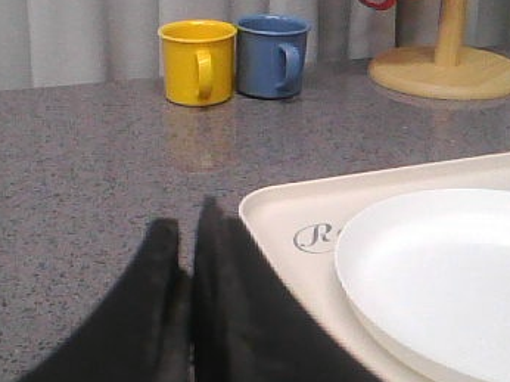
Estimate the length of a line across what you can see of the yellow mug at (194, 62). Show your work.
Real span ≈ 6.7 cm
Opposite edges: (164, 62), (233, 62)
Span in pixels = 233 − 164 = 69 px
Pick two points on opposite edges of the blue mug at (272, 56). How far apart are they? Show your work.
Real span ≈ 6.7 cm
Opposite edges: (238, 56), (304, 56)
Span in pixels = 304 − 238 = 66 px
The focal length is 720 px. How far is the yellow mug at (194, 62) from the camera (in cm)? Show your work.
Distance = focal length × real span ÷ span in pixels = 720 × 6.7 ÷ 69 = 69.9 cm
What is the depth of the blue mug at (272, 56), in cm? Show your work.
Distance = focal length × real span ÷ span in pixels = 720 × 6.7 ÷ 66 = 73.1 cm
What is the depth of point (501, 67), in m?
0.76
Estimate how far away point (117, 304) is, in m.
0.09
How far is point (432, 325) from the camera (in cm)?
37.5
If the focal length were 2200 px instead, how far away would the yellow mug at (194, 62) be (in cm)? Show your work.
Distance = focal length × real span ÷ span in pixels = 2200 × 6.7 ÷ 69 = 213.6 cm
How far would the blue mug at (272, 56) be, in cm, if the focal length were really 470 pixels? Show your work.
Distance = focal length × real span ÷ span in pixels = 470 × 6.7 ÷ 66 = 47.7 cm
